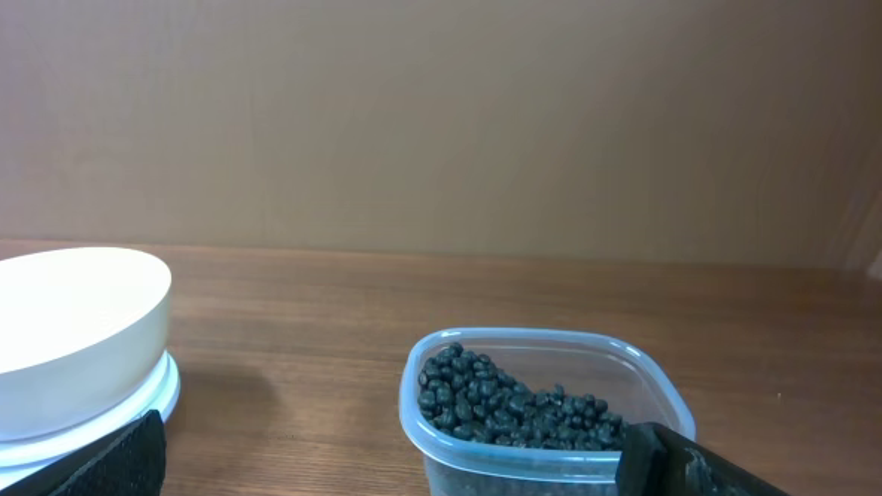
The approach-axis offset between the TCP and the white bowl at (49, 319) is 25 centimeters.
Measured against the claw, the white bowl at (49, 319) lies left.
